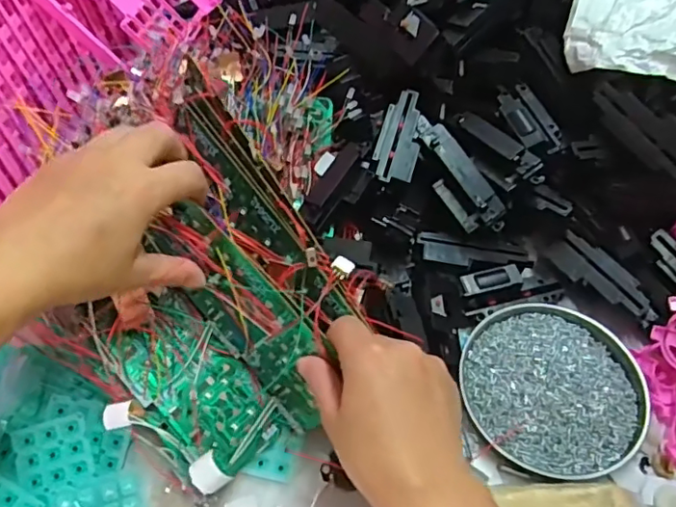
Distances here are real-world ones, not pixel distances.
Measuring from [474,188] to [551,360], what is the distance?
0.150 m

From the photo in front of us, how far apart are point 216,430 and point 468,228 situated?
0.842 feet

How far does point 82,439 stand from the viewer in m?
0.394

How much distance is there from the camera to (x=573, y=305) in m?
0.499

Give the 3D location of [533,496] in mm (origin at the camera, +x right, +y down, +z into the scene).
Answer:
(132, 163, 382)

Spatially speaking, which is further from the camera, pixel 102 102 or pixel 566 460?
pixel 102 102

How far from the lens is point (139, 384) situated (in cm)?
38.5

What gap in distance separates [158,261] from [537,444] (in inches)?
11.77

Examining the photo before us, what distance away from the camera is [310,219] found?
1.561 feet

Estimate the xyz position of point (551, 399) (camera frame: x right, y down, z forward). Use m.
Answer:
(0.158, 0.108, 0.423)

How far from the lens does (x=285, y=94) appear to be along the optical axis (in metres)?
0.509

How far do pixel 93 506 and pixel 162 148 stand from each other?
24.3 cm

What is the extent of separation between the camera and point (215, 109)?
40.6cm

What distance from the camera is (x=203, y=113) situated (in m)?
0.415

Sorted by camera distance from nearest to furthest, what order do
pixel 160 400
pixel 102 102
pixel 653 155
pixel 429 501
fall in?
pixel 429 501 → pixel 160 400 → pixel 653 155 → pixel 102 102

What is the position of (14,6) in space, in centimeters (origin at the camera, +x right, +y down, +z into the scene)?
(-28.3, -21.7, 49.9)

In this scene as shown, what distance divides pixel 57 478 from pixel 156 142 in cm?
23.8

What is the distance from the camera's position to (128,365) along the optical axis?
1.269ft

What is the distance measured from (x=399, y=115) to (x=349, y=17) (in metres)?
0.124

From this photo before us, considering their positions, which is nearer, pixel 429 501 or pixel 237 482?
pixel 429 501

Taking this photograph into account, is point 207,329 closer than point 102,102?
Yes

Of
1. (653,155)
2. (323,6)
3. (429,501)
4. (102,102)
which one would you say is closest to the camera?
(429,501)

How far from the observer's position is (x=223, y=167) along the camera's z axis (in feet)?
1.359
